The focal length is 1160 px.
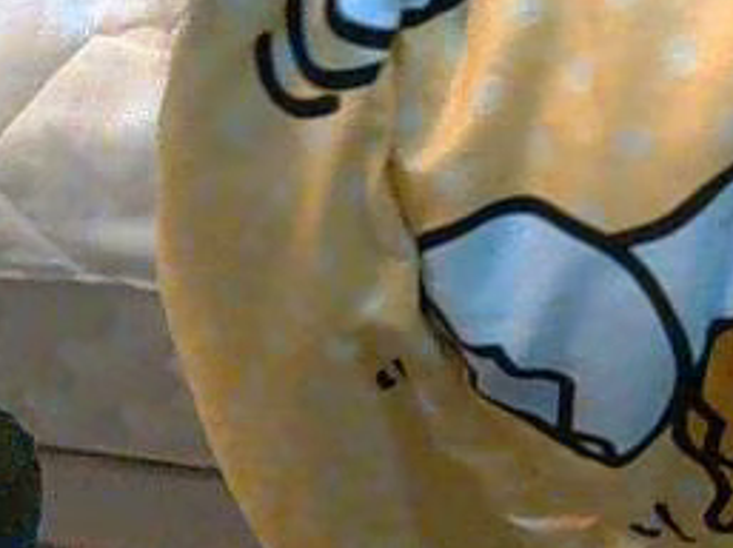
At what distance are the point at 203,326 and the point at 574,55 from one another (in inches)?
7.37

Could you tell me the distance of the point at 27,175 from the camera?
1.638 feet

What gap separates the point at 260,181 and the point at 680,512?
7.86 inches

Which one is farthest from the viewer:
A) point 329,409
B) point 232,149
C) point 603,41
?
point 329,409

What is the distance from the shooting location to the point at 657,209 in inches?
13.06

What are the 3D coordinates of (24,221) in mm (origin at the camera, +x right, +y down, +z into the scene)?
(-155, -23, 519)

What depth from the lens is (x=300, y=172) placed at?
1.224 feet

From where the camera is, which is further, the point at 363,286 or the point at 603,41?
the point at 363,286

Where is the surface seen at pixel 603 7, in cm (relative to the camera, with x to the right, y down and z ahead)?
(6.4, -7.2, 32.2)

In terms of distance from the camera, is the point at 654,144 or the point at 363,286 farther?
the point at 363,286

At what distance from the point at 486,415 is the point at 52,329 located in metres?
0.261

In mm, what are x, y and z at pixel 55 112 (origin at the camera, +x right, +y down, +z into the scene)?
(-128, -65, 474)

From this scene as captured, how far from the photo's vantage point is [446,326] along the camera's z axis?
0.395m

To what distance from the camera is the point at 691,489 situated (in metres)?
0.418

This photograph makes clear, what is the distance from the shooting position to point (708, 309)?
0.347 metres

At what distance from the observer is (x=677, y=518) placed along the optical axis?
43.5 centimetres

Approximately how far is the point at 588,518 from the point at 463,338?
11.8 centimetres

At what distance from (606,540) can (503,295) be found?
0.147m

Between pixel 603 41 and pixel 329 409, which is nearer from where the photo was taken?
pixel 603 41

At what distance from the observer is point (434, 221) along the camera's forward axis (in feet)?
1.189

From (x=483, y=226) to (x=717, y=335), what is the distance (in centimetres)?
7.8

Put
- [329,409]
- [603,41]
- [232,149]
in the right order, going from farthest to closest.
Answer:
1. [329,409]
2. [232,149]
3. [603,41]

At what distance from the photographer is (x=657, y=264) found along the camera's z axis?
0.341 meters
